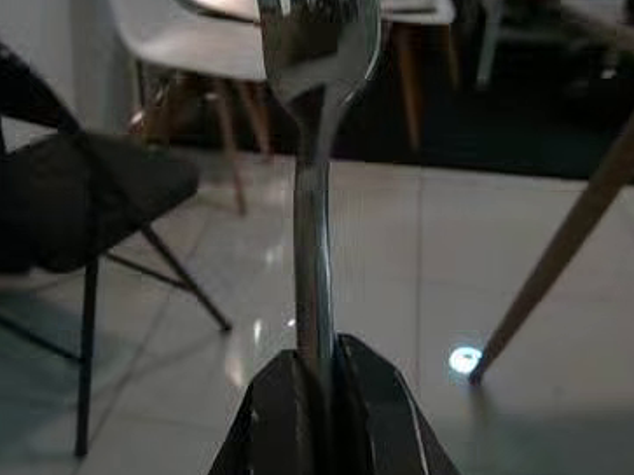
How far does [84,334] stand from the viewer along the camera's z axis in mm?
979

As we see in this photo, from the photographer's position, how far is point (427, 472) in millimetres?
75

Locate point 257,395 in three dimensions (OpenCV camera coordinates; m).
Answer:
(-0.007, 0.019, 0.085)

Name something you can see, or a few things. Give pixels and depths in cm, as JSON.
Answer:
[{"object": "fork", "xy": [304, 65], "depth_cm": 11.9}]

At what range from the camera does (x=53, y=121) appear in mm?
866

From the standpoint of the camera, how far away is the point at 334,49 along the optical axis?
11.8 cm

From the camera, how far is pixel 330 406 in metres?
0.090

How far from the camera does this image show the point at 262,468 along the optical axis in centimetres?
7.3

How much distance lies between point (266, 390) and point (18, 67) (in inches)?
32.57

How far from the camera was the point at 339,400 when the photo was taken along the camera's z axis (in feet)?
0.293

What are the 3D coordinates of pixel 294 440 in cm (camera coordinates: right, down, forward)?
(-0.2, 2.2, 7.6)

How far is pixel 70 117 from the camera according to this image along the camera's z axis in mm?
861
